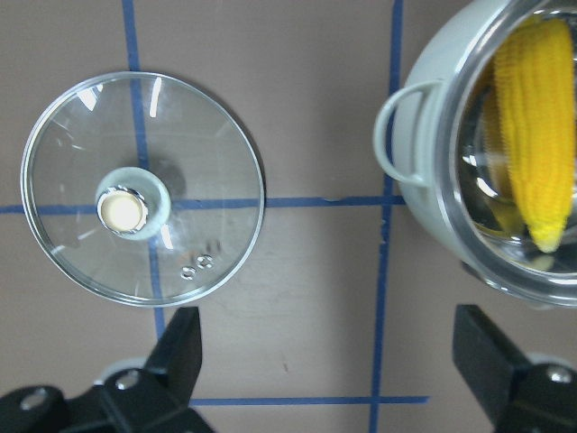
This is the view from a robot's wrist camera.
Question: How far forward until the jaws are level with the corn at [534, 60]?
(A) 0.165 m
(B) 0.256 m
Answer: (A)

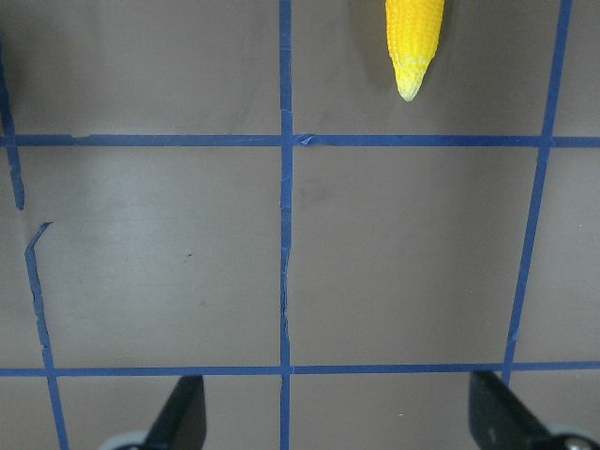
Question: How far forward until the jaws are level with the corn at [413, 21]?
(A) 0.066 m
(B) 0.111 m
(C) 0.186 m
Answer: (C)

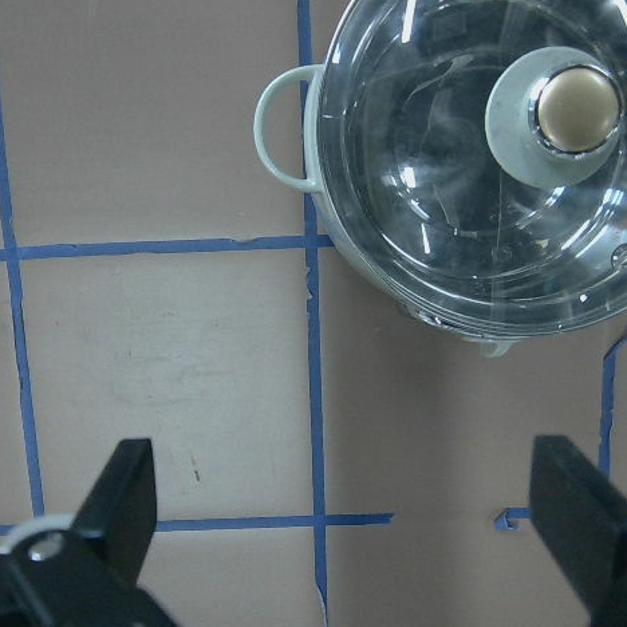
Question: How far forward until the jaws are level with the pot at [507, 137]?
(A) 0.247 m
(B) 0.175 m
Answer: (B)

